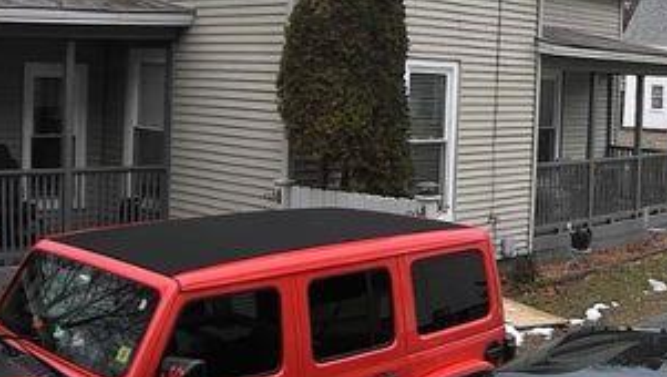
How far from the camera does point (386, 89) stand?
13193 millimetres

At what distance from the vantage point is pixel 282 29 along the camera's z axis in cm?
1349

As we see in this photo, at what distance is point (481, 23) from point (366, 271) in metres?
10.0

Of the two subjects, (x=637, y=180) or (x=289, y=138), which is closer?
(x=289, y=138)

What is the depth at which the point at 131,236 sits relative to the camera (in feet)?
21.5

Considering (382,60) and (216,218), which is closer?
(216,218)

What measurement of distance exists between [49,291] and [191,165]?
891cm

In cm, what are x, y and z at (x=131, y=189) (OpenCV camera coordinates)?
(-260, 1, 1485)

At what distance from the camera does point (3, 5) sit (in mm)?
12652

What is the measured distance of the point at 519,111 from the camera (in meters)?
16.7

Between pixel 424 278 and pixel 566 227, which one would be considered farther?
pixel 566 227

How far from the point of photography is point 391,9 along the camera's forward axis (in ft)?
43.2

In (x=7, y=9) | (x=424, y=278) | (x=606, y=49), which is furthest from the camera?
(x=606, y=49)

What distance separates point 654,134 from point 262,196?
37124 mm

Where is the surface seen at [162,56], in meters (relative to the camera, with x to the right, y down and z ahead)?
(-2.33, -1.80, 15.58)

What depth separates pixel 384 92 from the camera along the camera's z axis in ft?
43.2

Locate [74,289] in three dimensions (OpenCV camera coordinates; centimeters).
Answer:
(-134, 52, 598)

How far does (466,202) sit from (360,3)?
166 inches

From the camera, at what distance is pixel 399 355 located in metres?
6.43

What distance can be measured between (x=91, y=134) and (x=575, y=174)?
772 centimetres

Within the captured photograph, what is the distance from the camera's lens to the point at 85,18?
1331 cm

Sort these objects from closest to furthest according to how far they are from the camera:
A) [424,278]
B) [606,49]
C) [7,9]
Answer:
1. [424,278]
2. [7,9]
3. [606,49]

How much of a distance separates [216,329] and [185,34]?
32.0ft
